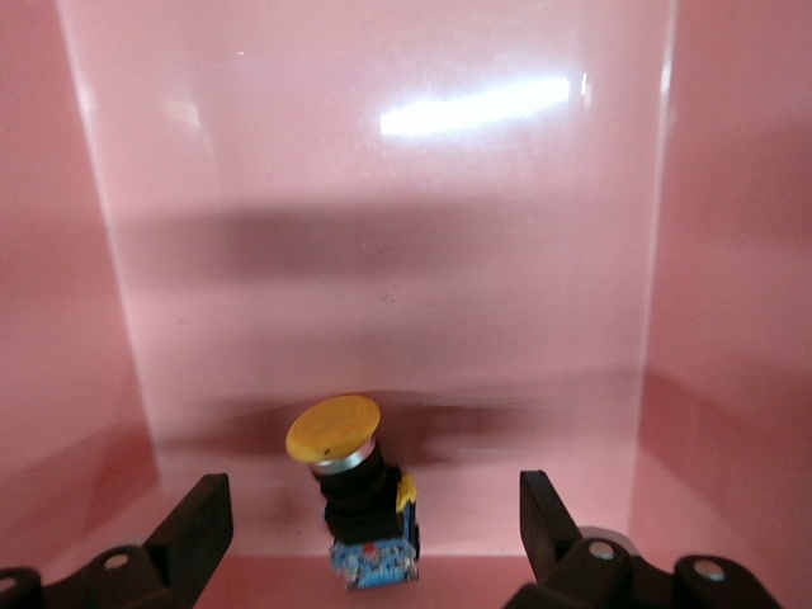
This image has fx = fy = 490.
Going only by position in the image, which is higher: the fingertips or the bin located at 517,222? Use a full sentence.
The bin located at 517,222 is higher in the image.

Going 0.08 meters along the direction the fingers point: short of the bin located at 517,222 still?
Nope.

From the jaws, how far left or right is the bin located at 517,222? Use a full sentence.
The left-right offset of the bin located at 517,222 with respect to the end effector is 0.052 meters to the right.

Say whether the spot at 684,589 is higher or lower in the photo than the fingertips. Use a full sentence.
In the photo, the spot at 684,589 appears lower than the fingertips.

